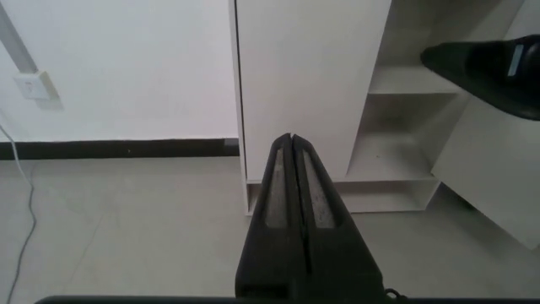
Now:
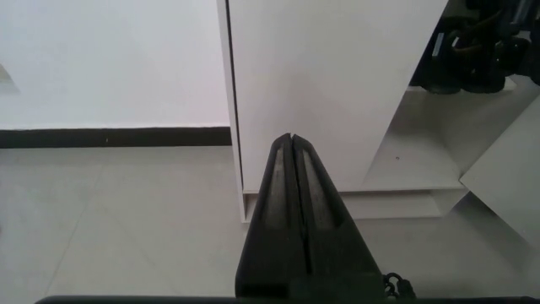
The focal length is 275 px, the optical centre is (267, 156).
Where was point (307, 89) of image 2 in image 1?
[294, 88]
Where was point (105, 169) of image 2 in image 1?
[126, 175]
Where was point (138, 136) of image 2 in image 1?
[156, 146]
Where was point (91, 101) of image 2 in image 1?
[119, 116]
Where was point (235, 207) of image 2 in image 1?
[240, 202]
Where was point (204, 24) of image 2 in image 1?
[215, 51]
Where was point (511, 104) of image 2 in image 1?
[458, 102]
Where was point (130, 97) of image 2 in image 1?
[152, 112]
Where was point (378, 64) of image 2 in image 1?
[344, 68]
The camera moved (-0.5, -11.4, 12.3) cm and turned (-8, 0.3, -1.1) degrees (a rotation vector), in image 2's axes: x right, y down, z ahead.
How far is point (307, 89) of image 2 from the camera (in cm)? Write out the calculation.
Match in image 1: (294, 88)
Lens distortion: small
With the camera's turn undone = (294, 88) rotated by (8, -0.3, 1.1) degrees = (295, 46)
Shift in y = 46 - 89 = -43 px
Pixels from centre = 46 - 156 = -110 px
Depth = (focal length * move down - pixels from centre * move ahead) / shift = (275 * (-11.4) - (-110) * 12.3) / (-43) = (-3135 - (-1353)) / (-43) = -1782 / (-43) = 41.4 cm
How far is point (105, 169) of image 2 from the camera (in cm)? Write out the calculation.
Match in image 1: (126, 175)
Lens distortion: small
With the camera's turn undone = (126, 175) rotated by (8, -0.3, 1.1) degrees = (124, 134)
Shift in y = 134 - 169 = -35 px
Pixels from centre = 134 - 156 = -22 px
Depth = (focal length * move down - pixels from centre * move ahead) / shift = (275 * (-11.4) - (-22) * 12.3) / (-35) = (-3135 - (-270.6)) / (-35) = -2864.4 / (-35) = 81.8 cm
